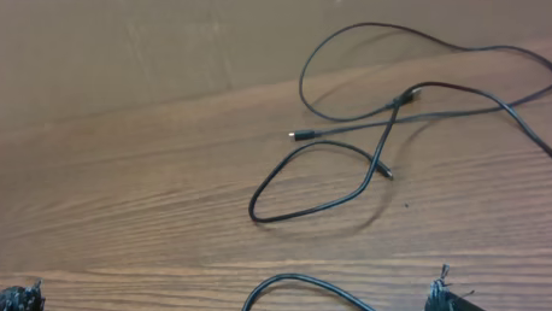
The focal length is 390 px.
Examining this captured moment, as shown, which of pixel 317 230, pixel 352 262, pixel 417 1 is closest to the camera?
pixel 352 262

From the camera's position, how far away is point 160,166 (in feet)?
1.762

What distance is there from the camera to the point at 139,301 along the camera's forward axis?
14.10 inches

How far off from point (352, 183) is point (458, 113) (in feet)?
0.557

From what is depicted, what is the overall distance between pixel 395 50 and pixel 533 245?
38.0 cm

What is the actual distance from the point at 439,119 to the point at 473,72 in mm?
123

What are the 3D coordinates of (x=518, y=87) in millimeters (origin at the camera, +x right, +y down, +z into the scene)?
(297, -84, 517)

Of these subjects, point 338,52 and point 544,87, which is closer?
point 544,87

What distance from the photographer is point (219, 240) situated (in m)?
0.403

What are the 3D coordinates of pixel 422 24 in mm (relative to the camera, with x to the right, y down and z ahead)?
(215, -194, 609)

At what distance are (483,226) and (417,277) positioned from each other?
0.081 meters

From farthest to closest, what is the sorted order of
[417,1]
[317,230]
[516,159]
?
1. [417,1]
2. [516,159]
3. [317,230]

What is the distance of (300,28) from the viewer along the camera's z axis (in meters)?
0.621

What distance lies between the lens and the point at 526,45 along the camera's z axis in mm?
599

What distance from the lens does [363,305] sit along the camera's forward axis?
308 millimetres

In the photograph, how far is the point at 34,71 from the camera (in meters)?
0.689

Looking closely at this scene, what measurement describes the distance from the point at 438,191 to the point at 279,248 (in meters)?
0.167

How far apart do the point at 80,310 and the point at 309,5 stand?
20.00 inches

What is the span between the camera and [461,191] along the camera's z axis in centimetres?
39.6

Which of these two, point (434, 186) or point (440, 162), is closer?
point (434, 186)

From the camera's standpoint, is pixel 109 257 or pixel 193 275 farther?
pixel 109 257

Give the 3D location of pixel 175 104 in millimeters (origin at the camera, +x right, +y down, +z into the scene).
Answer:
(-182, -92, 692)

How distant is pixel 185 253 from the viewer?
397 mm
